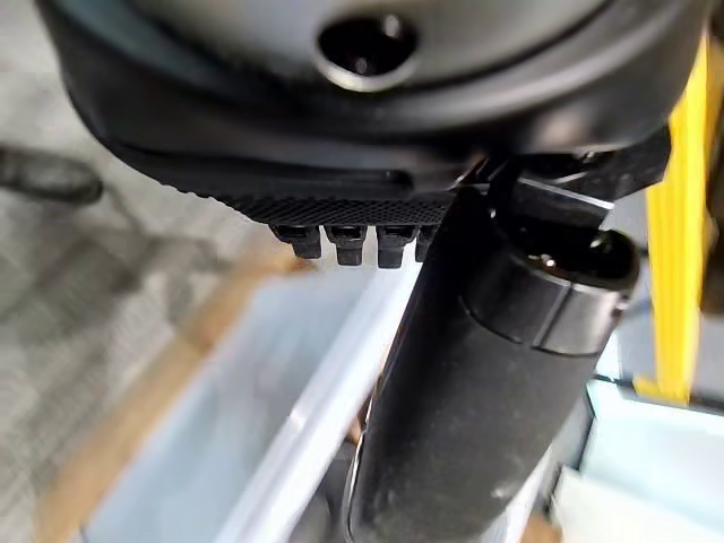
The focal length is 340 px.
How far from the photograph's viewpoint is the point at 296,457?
0.835ft

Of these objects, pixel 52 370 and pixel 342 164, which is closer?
pixel 342 164

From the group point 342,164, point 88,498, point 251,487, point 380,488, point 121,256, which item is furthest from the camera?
point 121,256

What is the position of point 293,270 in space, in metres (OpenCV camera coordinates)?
(-0.130, -0.027, 0.524)

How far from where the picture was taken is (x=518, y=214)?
0.060m

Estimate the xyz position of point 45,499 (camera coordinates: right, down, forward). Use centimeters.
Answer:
(-46.9, 29.7, 47.3)

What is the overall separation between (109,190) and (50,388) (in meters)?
0.301

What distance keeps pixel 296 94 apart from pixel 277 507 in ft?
0.891

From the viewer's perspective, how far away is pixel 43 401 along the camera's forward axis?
1.606 feet

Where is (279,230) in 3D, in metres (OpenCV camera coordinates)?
(-0.034, -0.020, 0.119)

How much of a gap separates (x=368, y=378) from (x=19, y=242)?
20.55 inches

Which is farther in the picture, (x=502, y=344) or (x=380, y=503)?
(x=380, y=503)

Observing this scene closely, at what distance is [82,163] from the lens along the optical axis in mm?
485

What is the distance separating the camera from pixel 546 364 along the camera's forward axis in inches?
2.42

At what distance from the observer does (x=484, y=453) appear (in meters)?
0.071

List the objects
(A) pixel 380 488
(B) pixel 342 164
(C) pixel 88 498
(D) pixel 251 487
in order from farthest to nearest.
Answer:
(C) pixel 88 498
(D) pixel 251 487
(A) pixel 380 488
(B) pixel 342 164

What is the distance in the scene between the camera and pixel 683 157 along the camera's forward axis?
0.395 m

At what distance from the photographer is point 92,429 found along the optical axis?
20.97 inches

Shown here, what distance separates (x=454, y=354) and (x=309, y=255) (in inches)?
3.81

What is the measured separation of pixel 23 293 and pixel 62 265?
5.8 centimetres

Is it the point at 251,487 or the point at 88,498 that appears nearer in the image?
the point at 251,487

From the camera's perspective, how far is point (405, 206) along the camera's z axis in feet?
0.290
